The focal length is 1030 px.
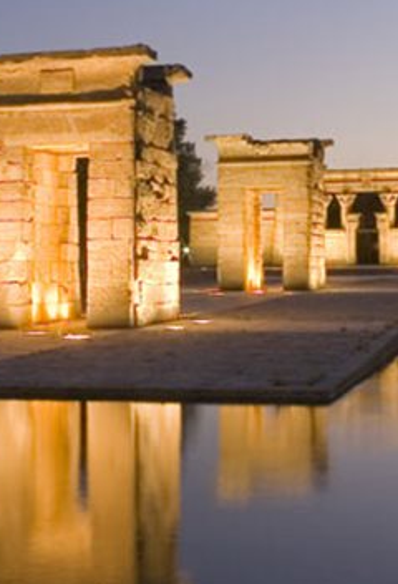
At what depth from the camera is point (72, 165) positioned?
19678mm

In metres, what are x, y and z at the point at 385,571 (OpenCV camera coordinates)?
(0.86, 1.28, 4.83)

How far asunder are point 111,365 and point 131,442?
12.9ft

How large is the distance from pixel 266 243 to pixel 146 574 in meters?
45.1

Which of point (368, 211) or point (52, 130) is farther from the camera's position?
point (368, 211)

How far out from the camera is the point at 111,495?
6.39m

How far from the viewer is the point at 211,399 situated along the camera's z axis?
31.8 feet

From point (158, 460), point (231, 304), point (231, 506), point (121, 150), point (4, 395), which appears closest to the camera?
point (231, 506)

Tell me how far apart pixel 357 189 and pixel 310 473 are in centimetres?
4448

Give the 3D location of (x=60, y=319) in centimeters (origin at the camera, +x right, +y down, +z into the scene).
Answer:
(-262, 50, 1982)

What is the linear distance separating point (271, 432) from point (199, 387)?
1.74 m

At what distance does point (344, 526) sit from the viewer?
558 centimetres

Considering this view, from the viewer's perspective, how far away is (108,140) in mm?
17644

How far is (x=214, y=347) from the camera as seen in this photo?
1373 cm

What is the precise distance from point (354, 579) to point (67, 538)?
5.14 feet

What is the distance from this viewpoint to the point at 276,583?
470cm

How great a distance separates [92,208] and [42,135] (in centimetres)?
157

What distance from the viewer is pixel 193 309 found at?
22.4m

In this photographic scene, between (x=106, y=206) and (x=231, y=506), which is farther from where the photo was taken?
(x=106, y=206)

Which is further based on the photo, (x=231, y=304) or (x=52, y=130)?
(x=231, y=304)

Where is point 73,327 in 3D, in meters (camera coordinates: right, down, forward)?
(-2.17, 0.60, 18.16)

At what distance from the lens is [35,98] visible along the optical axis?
17.9 meters

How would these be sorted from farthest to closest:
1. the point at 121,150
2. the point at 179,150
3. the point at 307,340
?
1. the point at 179,150
2. the point at 121,150
3. the point at 307,340
